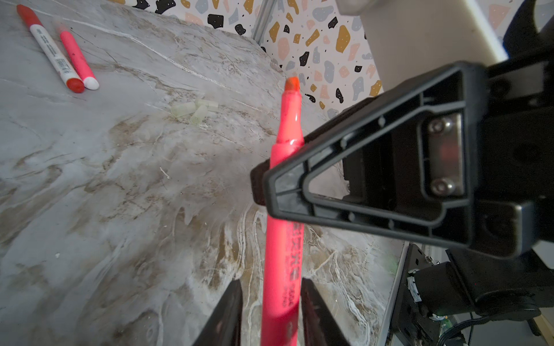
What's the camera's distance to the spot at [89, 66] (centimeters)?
around 27.0 centimeters

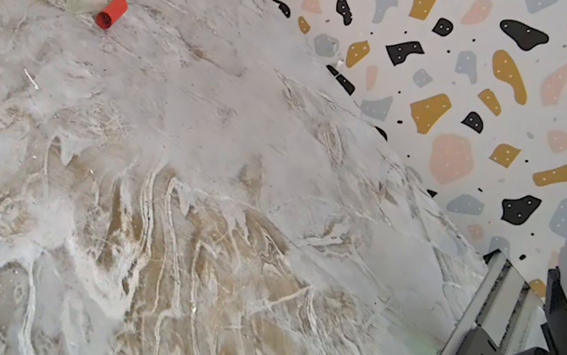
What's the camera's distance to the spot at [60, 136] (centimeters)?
around 30.0 centimeters

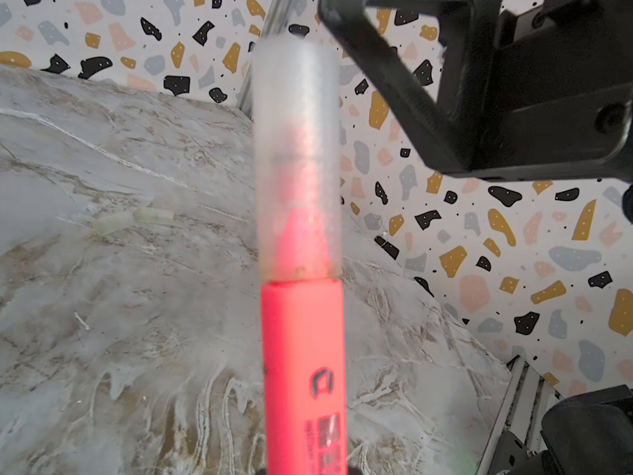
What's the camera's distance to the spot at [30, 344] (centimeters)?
around 25.2 centimeters

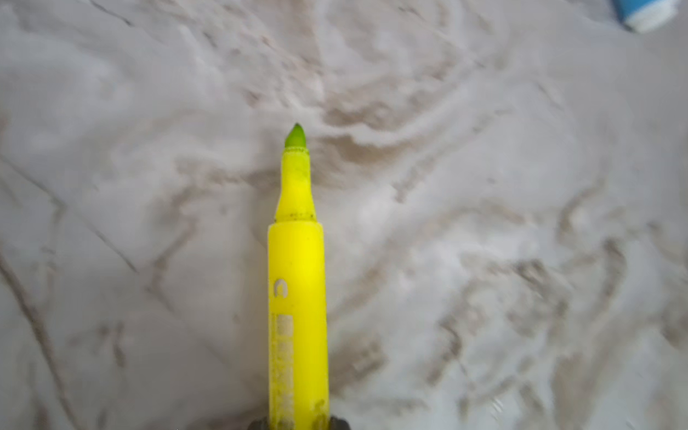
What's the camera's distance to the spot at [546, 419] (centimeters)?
around 12.4 centimeters

